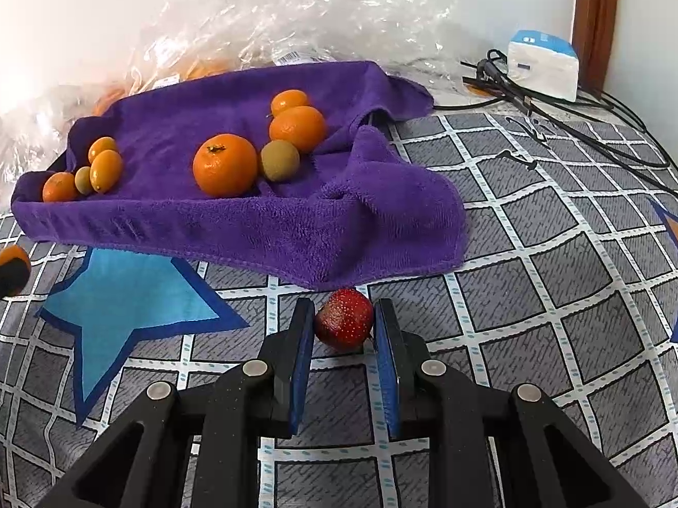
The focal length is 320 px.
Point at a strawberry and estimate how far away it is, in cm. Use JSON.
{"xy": [344, 325], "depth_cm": 11.0}
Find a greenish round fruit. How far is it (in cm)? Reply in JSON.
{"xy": [280, 161], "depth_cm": 18.9}
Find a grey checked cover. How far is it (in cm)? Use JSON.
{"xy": [559, 268], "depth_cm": 13.3}
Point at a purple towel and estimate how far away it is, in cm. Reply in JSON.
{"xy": [245, 217], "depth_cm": 14.1}
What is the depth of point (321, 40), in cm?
31.0
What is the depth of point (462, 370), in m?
0.11
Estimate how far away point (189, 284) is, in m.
0.16
